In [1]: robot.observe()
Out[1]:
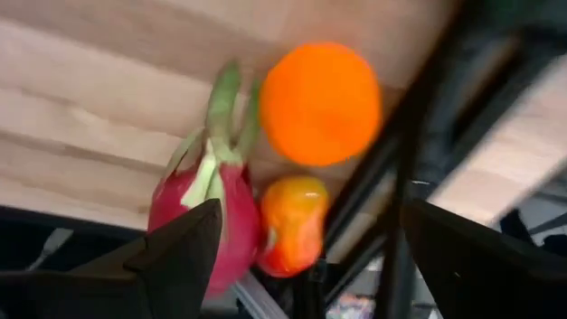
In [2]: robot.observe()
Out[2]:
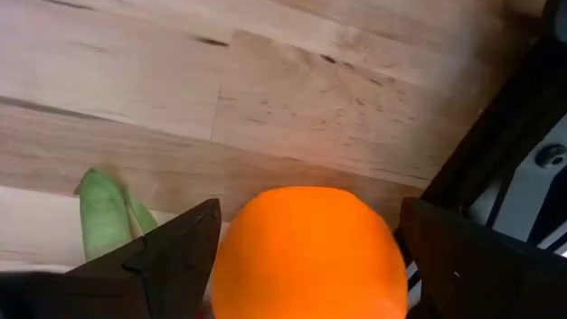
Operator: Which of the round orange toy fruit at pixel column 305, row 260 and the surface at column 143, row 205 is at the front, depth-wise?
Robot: The round orange toy fruit at pixel column 305, row 260 is nearer the lens.
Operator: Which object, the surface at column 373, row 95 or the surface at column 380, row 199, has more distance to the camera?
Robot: The surface at column 380, row 199.
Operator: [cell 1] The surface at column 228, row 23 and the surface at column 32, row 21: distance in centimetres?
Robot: The distance is about 11.8 centimetres.
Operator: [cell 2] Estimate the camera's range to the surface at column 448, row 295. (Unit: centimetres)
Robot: 8.0 centimetres, roughly.
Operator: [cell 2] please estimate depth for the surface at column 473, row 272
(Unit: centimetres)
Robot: About 7.0 centimetres from the camera.
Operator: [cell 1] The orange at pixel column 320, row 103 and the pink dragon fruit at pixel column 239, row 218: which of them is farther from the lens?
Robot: The farther one is the pink dragon fruit.
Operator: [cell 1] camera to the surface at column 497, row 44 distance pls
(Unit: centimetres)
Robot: Around 18.1 centimetres.
